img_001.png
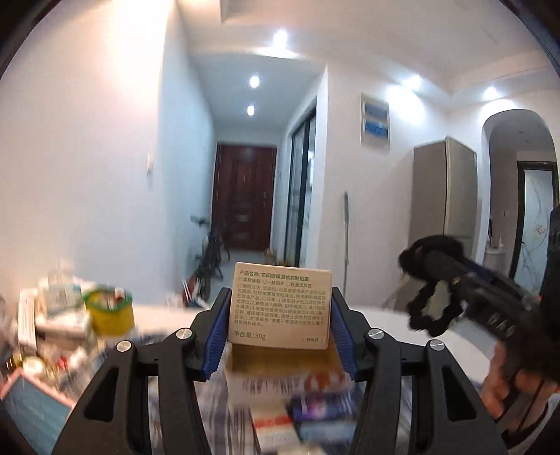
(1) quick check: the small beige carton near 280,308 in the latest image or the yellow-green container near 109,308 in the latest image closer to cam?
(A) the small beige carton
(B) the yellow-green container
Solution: A
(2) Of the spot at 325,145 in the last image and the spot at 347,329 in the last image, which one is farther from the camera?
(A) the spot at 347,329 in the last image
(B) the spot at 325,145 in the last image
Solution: B
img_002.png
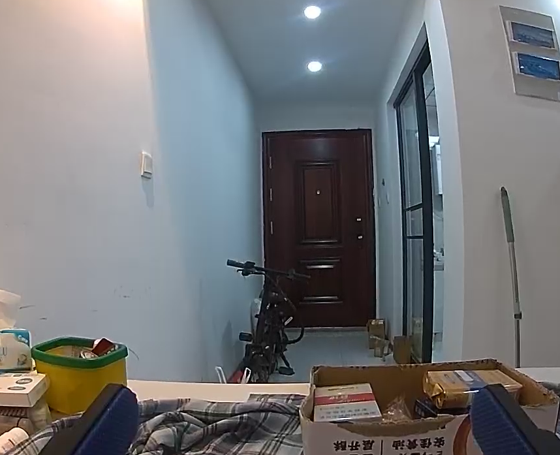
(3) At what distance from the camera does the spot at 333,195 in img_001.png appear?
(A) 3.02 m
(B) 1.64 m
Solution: B
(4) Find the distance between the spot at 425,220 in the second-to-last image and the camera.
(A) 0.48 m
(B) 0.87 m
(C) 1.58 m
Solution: C
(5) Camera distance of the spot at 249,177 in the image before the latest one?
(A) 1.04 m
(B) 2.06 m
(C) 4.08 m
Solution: C
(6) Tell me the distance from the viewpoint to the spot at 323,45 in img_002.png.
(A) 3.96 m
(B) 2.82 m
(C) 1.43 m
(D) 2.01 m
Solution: B
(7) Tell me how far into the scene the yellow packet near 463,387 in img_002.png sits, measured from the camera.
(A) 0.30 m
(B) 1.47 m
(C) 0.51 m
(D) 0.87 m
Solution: A
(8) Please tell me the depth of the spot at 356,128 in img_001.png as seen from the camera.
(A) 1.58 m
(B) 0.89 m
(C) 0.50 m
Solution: A
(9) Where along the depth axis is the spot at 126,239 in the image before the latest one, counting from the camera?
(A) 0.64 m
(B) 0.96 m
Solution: B
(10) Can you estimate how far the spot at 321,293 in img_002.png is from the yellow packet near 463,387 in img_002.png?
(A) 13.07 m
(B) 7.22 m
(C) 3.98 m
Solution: C
